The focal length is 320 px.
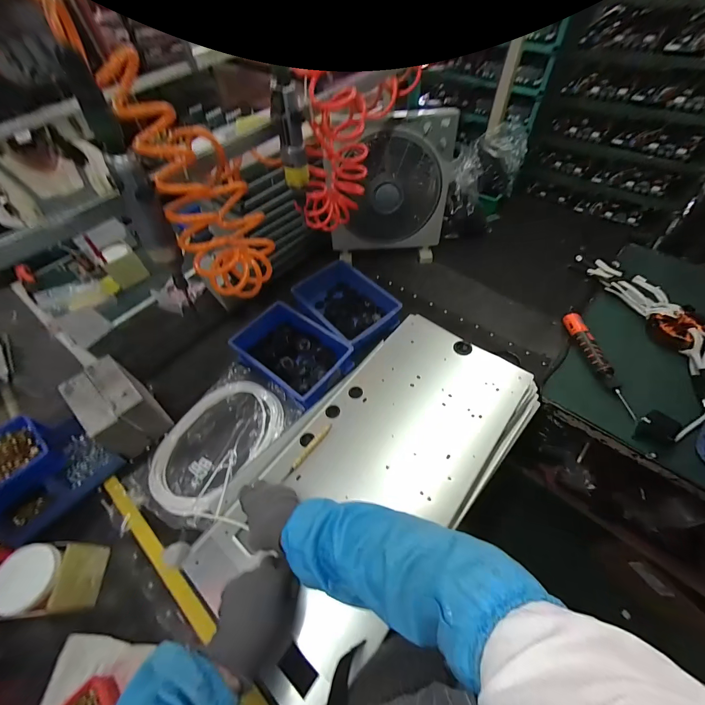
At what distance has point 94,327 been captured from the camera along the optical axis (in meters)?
1.094

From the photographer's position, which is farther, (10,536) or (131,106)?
(10,536)

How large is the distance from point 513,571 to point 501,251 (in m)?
1.207

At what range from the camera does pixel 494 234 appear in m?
1.292

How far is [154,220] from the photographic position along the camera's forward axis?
0.403 metres

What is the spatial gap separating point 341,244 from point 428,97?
910 millimetres

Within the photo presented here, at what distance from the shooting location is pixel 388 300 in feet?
3.093

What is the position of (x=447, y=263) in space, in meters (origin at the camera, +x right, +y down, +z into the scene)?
(0.350, -0.328, 1.173)

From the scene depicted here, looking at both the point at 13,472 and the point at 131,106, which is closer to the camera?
the point at 131,106

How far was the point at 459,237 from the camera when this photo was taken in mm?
1239

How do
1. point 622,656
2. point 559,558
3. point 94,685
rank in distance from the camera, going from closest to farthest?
point 622,656
point 94,685
point 559,558

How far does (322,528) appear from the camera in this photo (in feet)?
1.299

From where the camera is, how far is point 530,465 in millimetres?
1077

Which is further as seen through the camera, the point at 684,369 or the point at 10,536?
the point at 684,369

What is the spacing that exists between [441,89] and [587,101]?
24.02 inches

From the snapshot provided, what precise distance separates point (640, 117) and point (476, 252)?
24.97 inches

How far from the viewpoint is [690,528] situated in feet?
2.941

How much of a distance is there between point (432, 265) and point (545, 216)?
0.613m

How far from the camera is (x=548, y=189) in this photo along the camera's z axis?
1.418 meters

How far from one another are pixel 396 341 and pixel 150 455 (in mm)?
664

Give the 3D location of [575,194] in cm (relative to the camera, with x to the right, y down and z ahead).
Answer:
(93.6, -66.6, 133.9)

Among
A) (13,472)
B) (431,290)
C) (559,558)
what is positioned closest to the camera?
(13,472)

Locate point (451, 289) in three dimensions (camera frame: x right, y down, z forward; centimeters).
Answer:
(32.7, -20.8, 105.2)
